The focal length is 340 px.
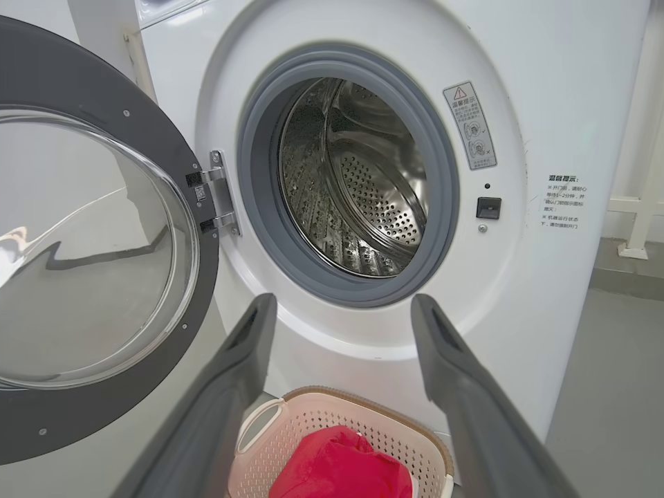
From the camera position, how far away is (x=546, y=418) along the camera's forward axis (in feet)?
1.233

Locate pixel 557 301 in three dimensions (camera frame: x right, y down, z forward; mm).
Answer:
(217, 51, 325)

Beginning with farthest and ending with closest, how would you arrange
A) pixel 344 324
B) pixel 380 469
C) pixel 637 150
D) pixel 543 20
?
pixel 637 150 > pixel 344 324 > pixel 380 469 > pixel 543 20

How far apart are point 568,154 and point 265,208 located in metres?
0.411

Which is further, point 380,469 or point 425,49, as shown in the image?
point 380,469

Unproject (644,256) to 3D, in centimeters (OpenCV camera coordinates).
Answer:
(95.4, 2.1, 102.3)

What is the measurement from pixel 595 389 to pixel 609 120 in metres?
0.660

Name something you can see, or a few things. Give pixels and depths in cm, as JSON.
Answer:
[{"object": "basket", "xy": [304, 428], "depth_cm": 58.4}]

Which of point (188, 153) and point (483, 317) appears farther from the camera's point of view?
point (188, 153)

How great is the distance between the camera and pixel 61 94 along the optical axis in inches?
13.97

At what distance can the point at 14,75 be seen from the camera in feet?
1.041

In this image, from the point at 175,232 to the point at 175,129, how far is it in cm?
14.2

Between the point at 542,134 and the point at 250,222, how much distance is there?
1.366 feet

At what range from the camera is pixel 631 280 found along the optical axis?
962 millimetres

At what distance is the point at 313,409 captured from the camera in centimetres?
57.8

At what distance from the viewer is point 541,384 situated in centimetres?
36.4

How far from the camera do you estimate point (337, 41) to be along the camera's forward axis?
37.5 centimetres

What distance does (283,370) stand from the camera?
2.117 ft
